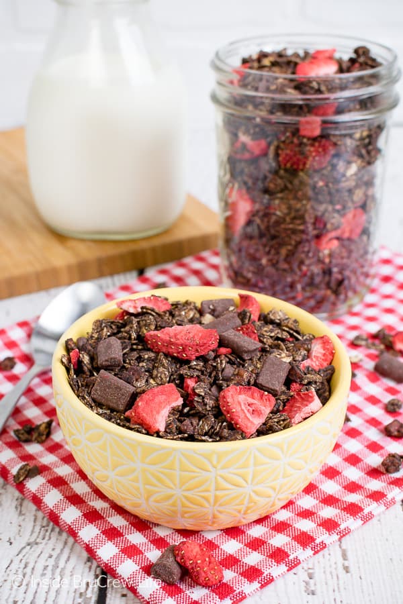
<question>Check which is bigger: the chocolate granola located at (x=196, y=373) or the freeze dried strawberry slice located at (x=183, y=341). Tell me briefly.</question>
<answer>In real life, the chocolate granola.</answer>
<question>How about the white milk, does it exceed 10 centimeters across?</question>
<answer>No</answer>
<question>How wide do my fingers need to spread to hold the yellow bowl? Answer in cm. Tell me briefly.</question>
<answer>Approximately 10.0 centimeters.</answer>
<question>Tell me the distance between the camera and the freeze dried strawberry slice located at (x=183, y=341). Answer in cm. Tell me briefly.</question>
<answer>About 45.2 centimeters from the camera.</answer>
